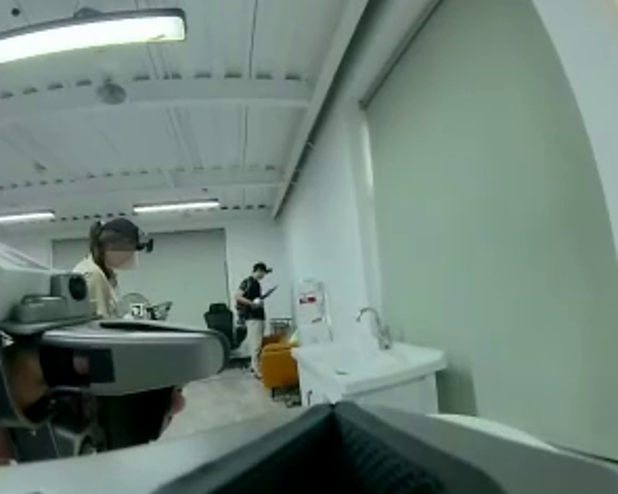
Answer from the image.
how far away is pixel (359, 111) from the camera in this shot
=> Pixel (359, 111) sits about 87.9in away.
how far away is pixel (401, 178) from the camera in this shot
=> Pixel (401, 178) sits about 71.1in away.
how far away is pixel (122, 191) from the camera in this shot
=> Pixel (122, 191) sits about 146.2in away.
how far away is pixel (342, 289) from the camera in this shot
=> Pixel (342, 289) sits about 98.8in away.
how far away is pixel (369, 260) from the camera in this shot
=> Pixel (369, 260) sits about 81.1in away.
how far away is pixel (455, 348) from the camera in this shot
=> Pixel (455, 348) sits about 54.5in away.
